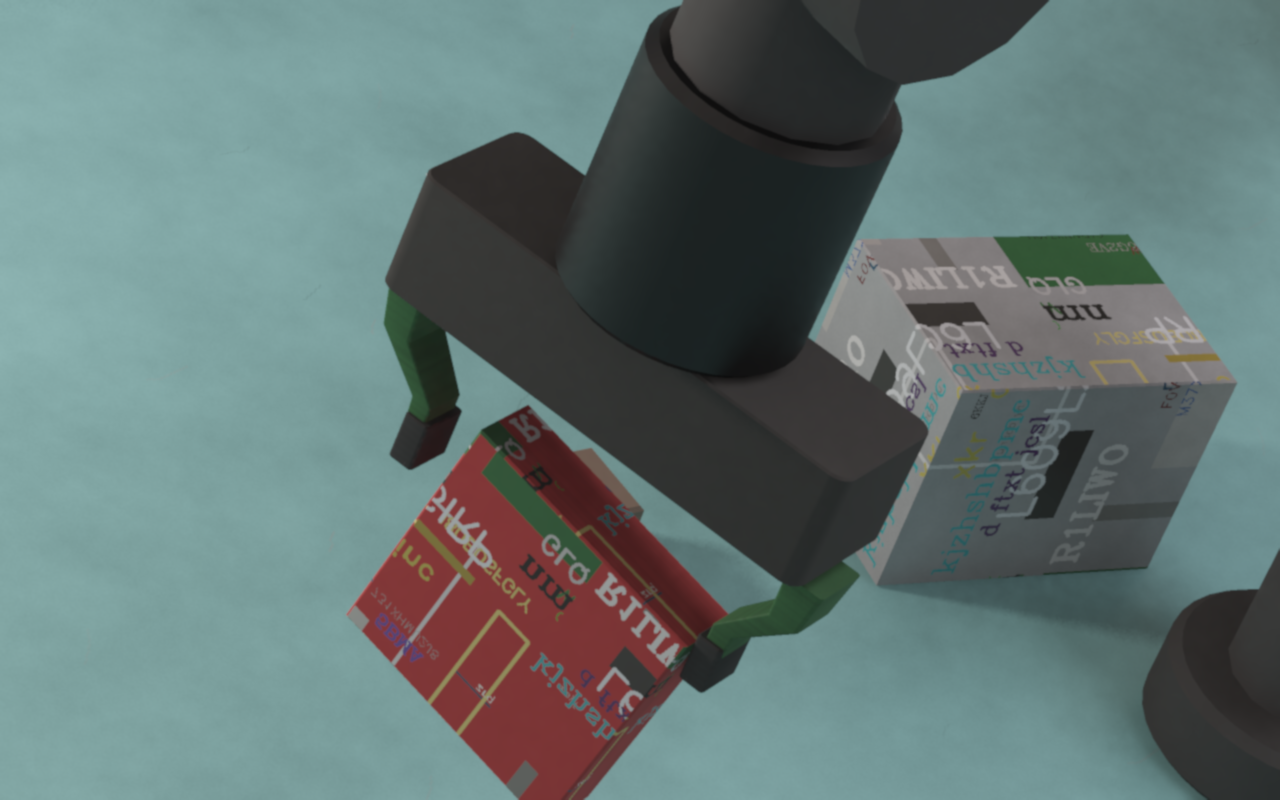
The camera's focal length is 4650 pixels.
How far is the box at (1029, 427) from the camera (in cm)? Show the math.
True size ≈ 13.0 cm
Edges: (1018, 236), (1039, 574)
Size in pixels = √((1039 - 1018)² + (574 - 236)²) = 339 px
Distance from the camera = focal length · true size / size in pixels = 4650 · 13.0 / 339 = 178.3 cm
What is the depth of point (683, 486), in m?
1.286
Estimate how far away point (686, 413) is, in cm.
127.7
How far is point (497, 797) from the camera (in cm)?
159.3
